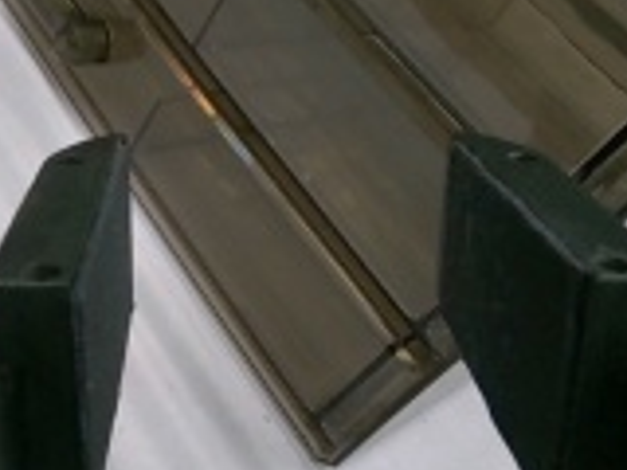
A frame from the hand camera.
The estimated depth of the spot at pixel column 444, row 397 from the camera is 8.1 inches.
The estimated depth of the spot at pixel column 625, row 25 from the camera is 4.7 inches.
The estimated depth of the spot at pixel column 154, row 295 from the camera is 7.0 inches.
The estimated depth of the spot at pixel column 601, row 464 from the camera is 3.1 inches.
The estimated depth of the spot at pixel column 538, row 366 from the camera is 3.2 inches.
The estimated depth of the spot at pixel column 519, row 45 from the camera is 5.1 inches.
